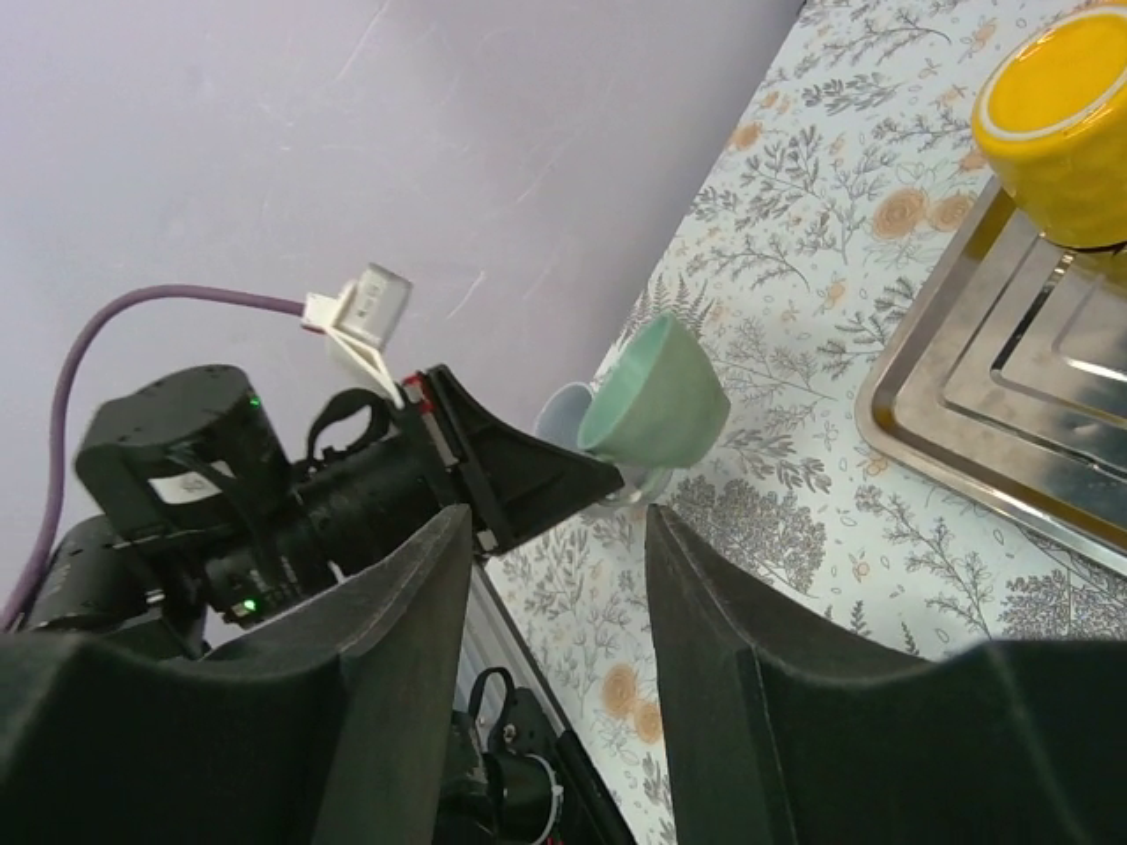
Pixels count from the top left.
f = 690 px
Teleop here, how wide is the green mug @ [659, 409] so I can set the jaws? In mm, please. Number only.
77
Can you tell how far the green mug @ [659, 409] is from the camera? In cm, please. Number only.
36.1
